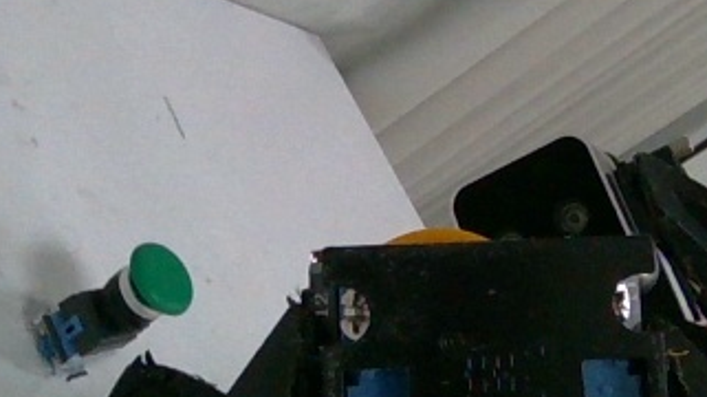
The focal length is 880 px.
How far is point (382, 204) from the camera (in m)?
0.948
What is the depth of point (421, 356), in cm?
8.3
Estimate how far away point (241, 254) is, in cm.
63.9
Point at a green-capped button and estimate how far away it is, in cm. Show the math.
Pixel: (159, 279)
Opposite edges: (161, 245), (161, 312)
Apparent size = 312 - 245 = 67 px
Physical size ~ 3.4 cm
Distance from the camera = focal length * physical size / apparent size = 880 * 3.4 / 67 = 44.7 cm
